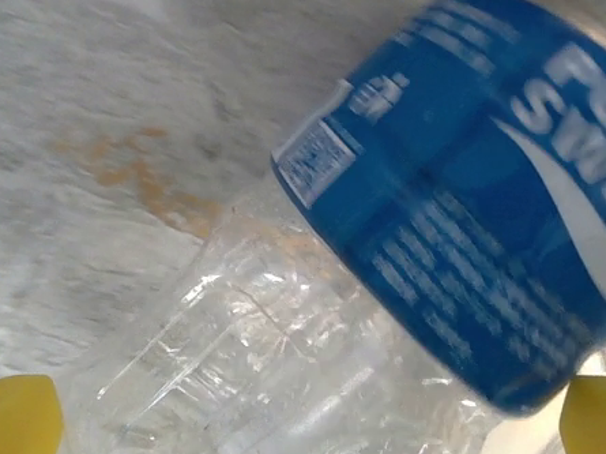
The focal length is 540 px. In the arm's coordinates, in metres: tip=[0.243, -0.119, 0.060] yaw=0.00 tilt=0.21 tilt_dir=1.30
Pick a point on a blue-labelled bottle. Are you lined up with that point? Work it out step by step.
Blue-labelled bottle: pixel (503, 184)
Going straight down, the gripper lands at: (299, 295)
Error right in the picture: about 0.026 m
Error up in the picture: about 0.041 m
Picture right, in the arm's axes = (cos(yaw), sin(yaw)) = (cos(0.00), sin(0.00)) = (1.000, 0.000)
Picture up, in the arm's axes = (-sin(yaw), cos(yaw)) = (0.000, 1.000)
Move = error right * picture right + error up * picture up = 0.026 * (1.000, 0.000) + 0.041 * (0.000, 1.000) = (0.026, 0.041) m
Goal = tip + move = (0.243, -0.119) + (0.026, 0.041) = (0.269, -0.078) m
Distance to move = sqrt(0.026^2 + 0.041^2) = 0.049 m
Lined up (within 0.02 m)? 0.049 >= 0.02, so no
